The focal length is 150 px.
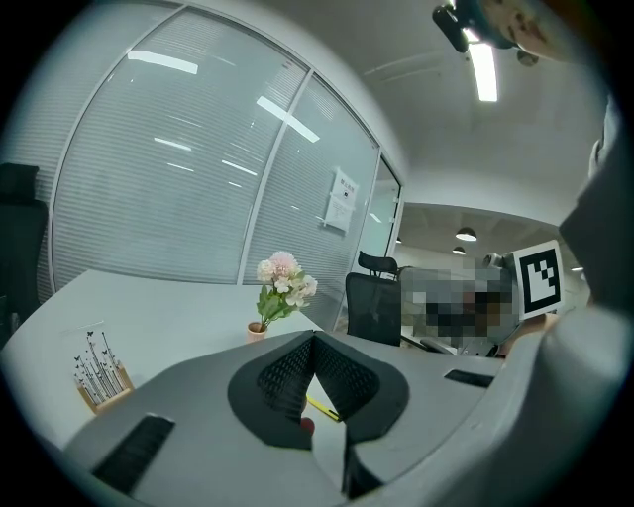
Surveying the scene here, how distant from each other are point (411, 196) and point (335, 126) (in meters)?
1.82

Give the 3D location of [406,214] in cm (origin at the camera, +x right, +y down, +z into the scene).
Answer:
(192.8, -86.0, 291.0)

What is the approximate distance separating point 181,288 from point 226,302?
0.23 m

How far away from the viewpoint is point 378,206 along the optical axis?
1800 mm

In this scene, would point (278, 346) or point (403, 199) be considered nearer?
point (278, 346)

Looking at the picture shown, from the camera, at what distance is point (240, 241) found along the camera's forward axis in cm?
76.1

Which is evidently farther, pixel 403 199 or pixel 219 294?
pixel 403 199

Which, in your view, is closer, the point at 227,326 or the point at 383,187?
the point at 227,326

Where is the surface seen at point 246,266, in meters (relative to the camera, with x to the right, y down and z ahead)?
(-0.412, 0.075, 0.811)

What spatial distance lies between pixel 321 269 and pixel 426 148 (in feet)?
9.53

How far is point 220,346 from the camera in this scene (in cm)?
33.2

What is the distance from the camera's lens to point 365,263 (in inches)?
44.69

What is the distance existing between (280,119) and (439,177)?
2474mm

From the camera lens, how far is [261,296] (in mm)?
301

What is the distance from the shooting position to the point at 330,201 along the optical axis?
1.12 m

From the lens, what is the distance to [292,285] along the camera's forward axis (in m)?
0.28

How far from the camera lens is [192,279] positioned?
0.63 meters
